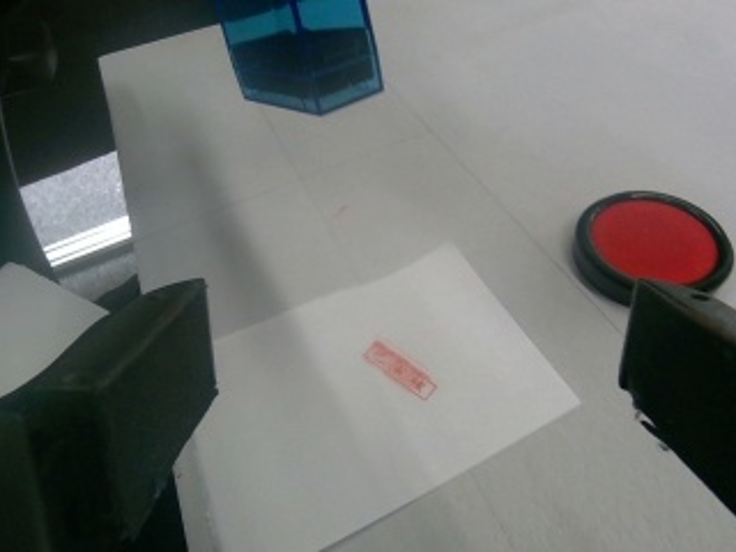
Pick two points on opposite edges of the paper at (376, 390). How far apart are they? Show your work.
Actual span ≈ 14.8 cm
Endpoints: (205, 476), (514, 322)
Apparent span = √((514 - 205)² + (476 - 322)²) = 345 px
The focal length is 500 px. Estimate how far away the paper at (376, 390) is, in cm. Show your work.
Distance = focal length · actual span / apparent span = 500 · 14.8 / 345 = 21.4 cm
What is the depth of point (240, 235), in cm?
28.5
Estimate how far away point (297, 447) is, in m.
0.20
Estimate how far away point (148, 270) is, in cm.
27.5
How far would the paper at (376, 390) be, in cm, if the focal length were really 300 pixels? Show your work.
Distance = focal length · actual span / apparent span = 300 · 14.8 / 345 = 12.9 cm
